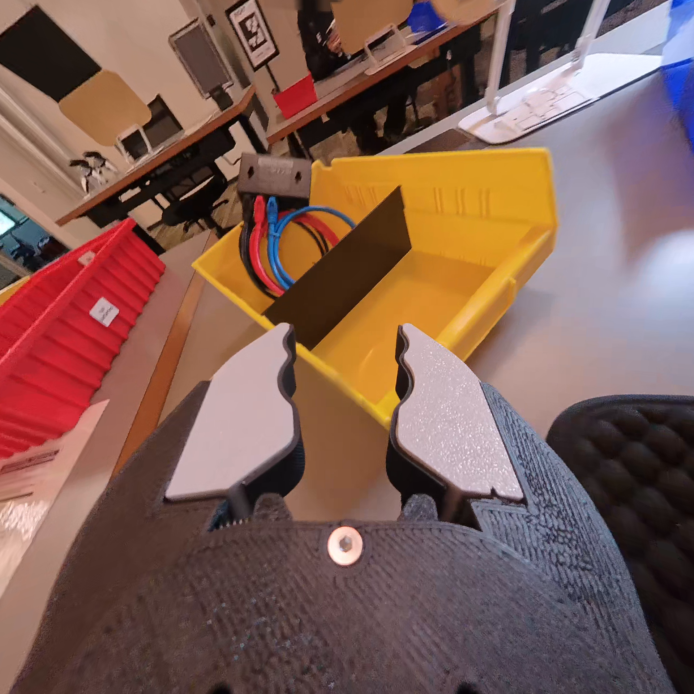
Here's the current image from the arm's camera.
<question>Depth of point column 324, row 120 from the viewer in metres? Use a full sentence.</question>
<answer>Point column 324, row 120 appears at a camera distance of 1.55 metres.</answer>
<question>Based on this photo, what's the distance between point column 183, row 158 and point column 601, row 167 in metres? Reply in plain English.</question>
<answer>Straight-line distance, point column 183, row 158 to point column 601, row 167: 1.85 metres.</answer>
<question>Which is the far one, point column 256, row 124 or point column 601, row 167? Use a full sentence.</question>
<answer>Given point column 256, row 124 and point column 601, row 167, the farther one from the lens is point column 256, row 124.</answer>
